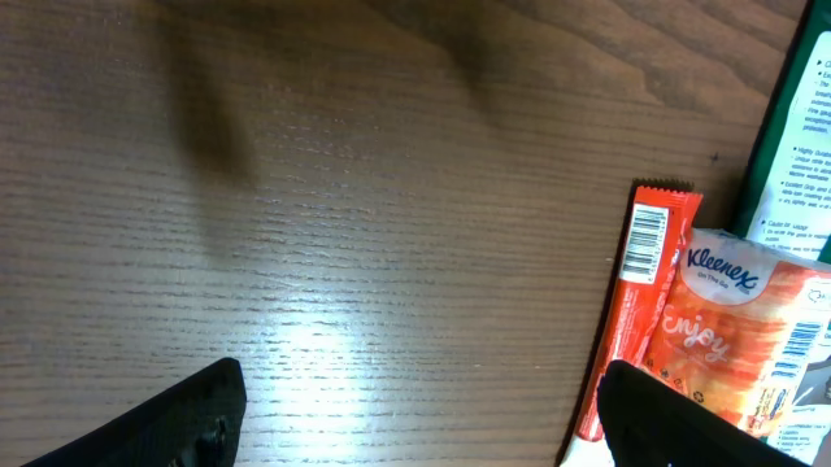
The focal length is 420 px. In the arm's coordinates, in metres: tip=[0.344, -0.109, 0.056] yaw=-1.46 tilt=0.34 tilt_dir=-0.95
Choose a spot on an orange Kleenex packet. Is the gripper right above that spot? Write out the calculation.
Orange Kleenex packet: pixel (743, 326)
Going straight down, the gripper lands at: (362, 274)
Error right in the picture ≈ 0.144 m
Error up in the picture ≈ -0.022 m
Picture right, in the arm's axes = (cos(yaw), sin(yaw)) = (cos(-1.46), sin(-1.46)) = (0.111, -0.994)
Picture up, in the arm's axes = (-sin(yaw), cos(yaw)) = (0.994, 0.111)
Move = error right × picture right + error up × picture up = 0.144 × (0.111, -0.994) + (-0.022) × (0.994, 0.111) = (-0.006, -0.146) m
Goal = tip + move = (0.344, -0.109) + (-0.006, -0.146) = (0.338, -0.255) m
Distance to move = √((-0.006)² + (-0.146)²) = 0.146 m
Lined up (within 0.02 m)? 0.146 ≥ 0.02, so no
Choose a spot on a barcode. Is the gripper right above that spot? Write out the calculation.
Barcode: pixel (647, 227)
Going straight down, the gripper lands at: (362, 274)
Error right in the picture ≈ 0.120 m
Error up in the picture ≈ 0.012 m
Picture right, in the arm's axes = (cos(yaw), sin(yaw)) = (cos(-1.46), sin(-1.46)) = (0.111, -0.994)
Picture up, in the arm's axes = (-sin(yaw), cos(yaw)) = (0.994, 0.111)
Move = error right × picture right + error up × picture up = 0.120 × (0.111, -0.994) + 0.012 × (0.994, 0.111) = (0.025, -0.118) m
Goal = tip + move = (0.344, -0.109) + (0.025, -0.118) = (0.369, -0.227) m
Distance to move = √(0.025² + (-0.118)²) = 0.121 m
Lined up (within 0.02 m)? 0.121 ≥ 0.02, so no
